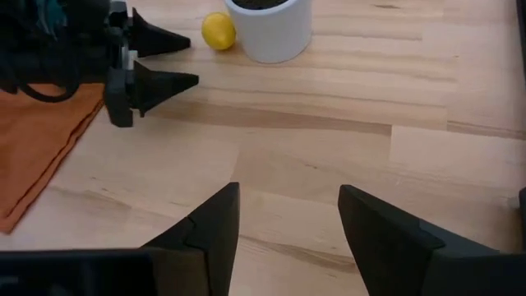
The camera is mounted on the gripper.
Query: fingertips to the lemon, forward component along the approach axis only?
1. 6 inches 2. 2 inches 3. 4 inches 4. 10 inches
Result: 4
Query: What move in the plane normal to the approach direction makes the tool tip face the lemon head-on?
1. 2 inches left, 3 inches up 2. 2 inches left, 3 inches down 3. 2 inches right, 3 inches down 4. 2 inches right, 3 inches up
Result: 1
